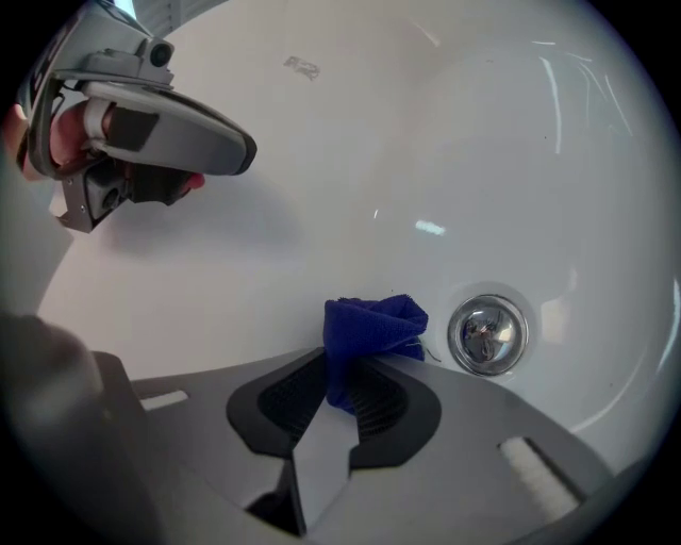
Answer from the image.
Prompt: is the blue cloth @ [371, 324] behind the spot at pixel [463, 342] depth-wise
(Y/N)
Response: N.

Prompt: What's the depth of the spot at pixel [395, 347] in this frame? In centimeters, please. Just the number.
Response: 9.1

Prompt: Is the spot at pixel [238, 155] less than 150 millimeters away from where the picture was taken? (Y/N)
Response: Y.

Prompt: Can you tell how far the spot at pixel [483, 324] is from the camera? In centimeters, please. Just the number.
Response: 10.8

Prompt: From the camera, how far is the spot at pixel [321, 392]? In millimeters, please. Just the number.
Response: 90

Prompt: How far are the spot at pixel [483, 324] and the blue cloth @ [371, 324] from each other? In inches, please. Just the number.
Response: 4.4

